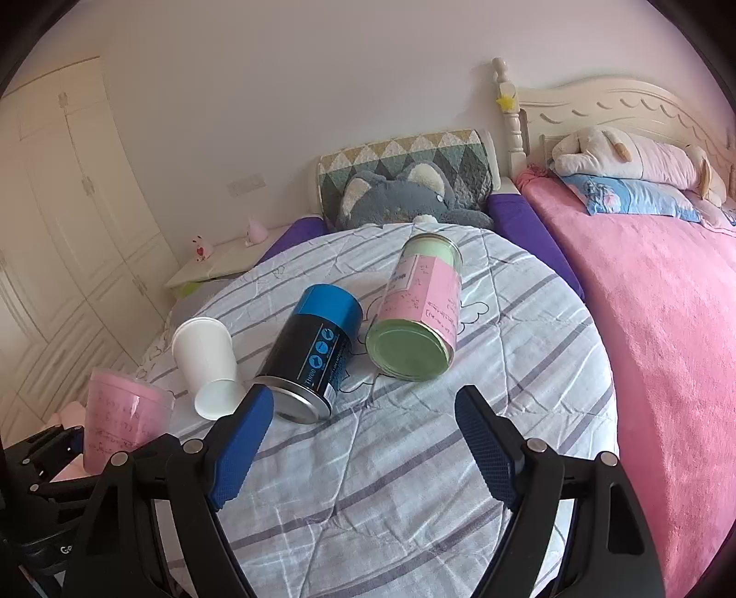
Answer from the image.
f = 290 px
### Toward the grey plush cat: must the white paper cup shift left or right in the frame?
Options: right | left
right

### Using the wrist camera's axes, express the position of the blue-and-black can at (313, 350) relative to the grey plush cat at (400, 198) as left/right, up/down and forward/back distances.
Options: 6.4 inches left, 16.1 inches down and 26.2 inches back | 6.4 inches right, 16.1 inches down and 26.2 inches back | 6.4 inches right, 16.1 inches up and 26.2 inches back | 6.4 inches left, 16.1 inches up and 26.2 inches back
6.4 inches left, 16.1 inches down and 26.2 inches back

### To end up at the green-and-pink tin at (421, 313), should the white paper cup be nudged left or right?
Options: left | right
right

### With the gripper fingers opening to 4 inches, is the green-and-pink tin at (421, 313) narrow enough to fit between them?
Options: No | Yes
Yes

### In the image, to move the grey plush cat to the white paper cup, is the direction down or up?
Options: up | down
down

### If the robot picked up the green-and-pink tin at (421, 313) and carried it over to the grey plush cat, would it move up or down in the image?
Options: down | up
up

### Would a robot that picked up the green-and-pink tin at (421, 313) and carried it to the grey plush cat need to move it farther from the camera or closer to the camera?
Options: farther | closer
farther

